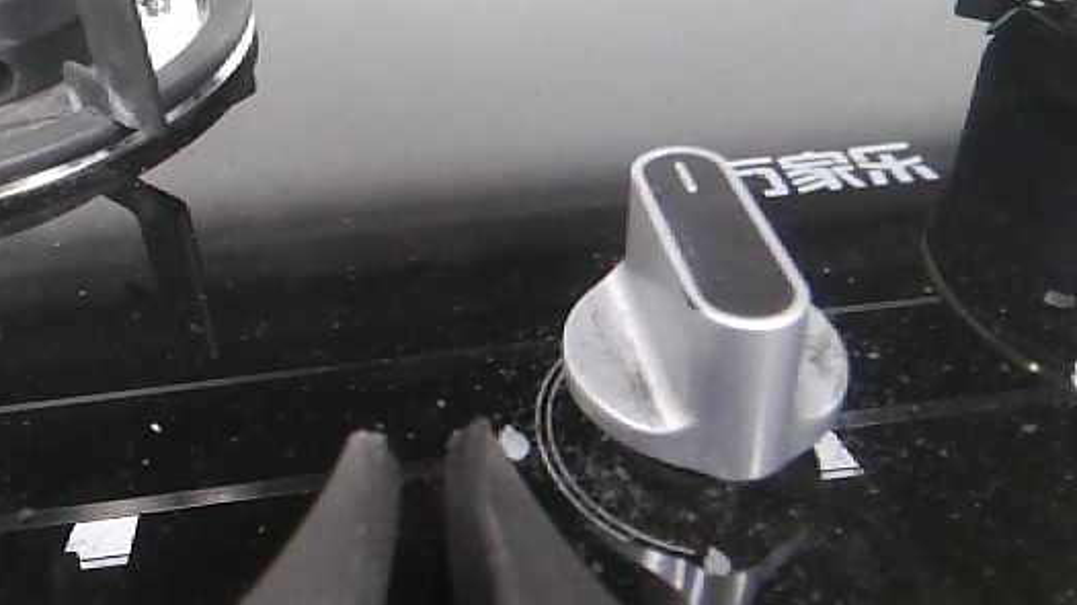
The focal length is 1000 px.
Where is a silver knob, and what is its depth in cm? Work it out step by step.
Position in the image: (710, 331)
Edge pixels: (662, 460), (764, 219)
Size in the image = √((764 - 662)² + (460 - 219)²) = 262 px
Physical size ≈ 3.8 cm
Depth = focal length · physical size / size in the image = 1000 · 3.8 / 262 = 14.5 cm
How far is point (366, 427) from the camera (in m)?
0.173
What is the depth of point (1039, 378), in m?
0.172
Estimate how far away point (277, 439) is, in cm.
17.4
